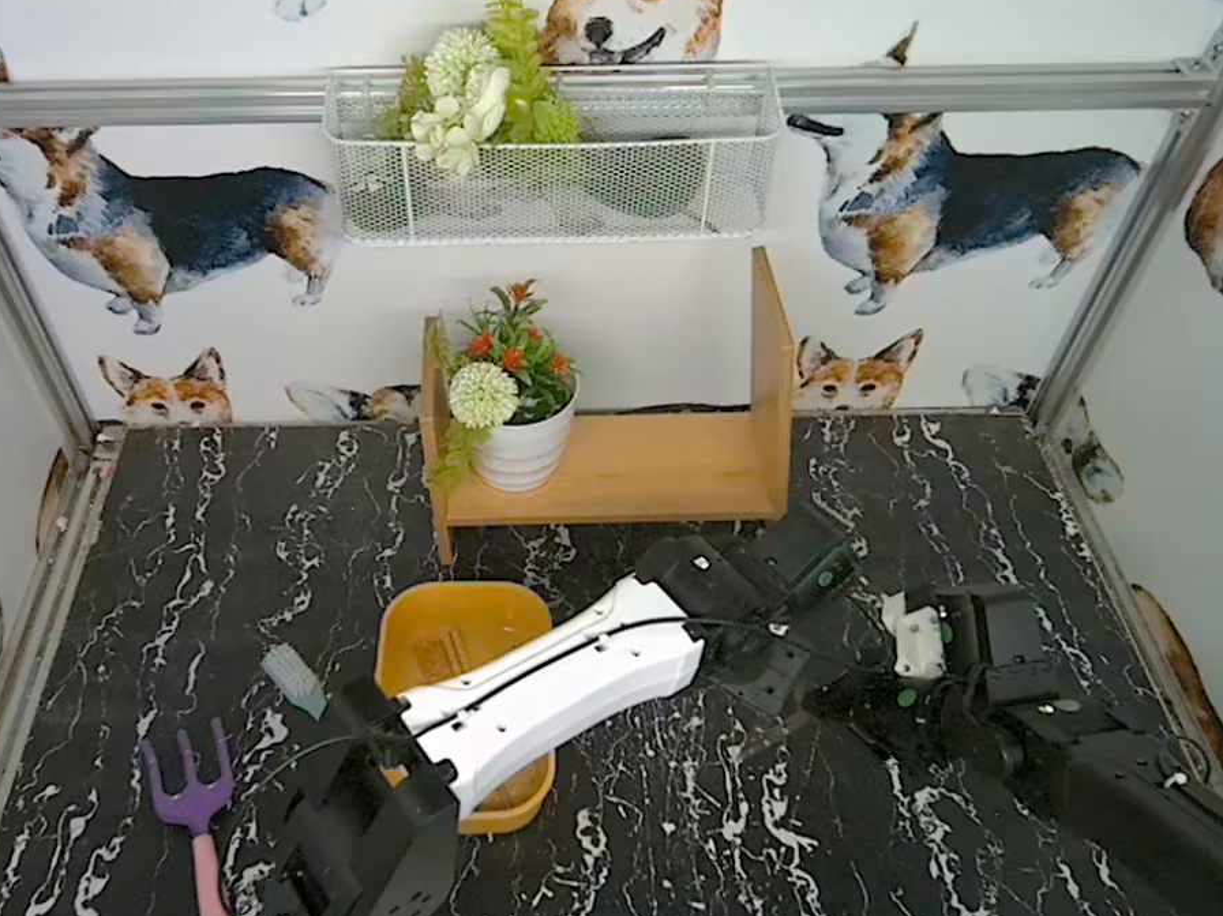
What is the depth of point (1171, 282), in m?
1.042
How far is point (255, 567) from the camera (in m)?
1.114
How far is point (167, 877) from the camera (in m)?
0.891
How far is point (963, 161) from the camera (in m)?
1.024
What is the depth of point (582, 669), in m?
0.571
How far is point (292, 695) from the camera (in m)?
0.998
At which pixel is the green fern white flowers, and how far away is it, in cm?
(469, 89), 80.7 cm
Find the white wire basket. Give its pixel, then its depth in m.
(660, 151), 0.862 m
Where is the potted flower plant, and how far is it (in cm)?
(511, 383), 96.0 cm
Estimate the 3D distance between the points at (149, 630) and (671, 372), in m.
0.655
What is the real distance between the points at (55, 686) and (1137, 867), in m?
0.929
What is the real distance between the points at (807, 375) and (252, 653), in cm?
72.7
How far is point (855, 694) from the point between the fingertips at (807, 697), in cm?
11.0
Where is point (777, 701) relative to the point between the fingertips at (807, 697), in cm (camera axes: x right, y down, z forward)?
-5.7, -2.0, -12.6
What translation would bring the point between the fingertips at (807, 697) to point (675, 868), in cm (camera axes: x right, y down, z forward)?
-11.5, 15.2, 0.5
